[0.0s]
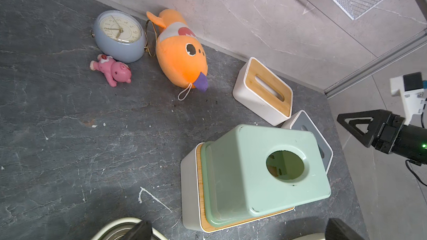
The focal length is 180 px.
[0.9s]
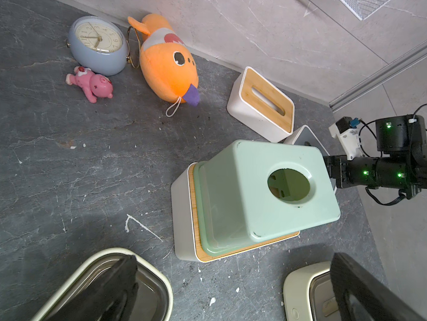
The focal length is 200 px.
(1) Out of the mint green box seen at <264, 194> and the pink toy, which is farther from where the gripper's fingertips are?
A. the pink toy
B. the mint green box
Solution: A.
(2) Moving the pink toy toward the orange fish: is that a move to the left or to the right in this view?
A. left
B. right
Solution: B.
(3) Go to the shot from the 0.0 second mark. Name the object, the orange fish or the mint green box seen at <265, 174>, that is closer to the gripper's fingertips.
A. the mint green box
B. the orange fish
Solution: A.
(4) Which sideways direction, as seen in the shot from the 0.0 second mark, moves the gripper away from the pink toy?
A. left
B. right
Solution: B.
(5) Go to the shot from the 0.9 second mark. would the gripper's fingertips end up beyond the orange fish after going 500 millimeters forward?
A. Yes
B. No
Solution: A.
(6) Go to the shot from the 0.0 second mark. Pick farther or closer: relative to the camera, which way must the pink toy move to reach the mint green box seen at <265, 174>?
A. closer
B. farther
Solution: A.
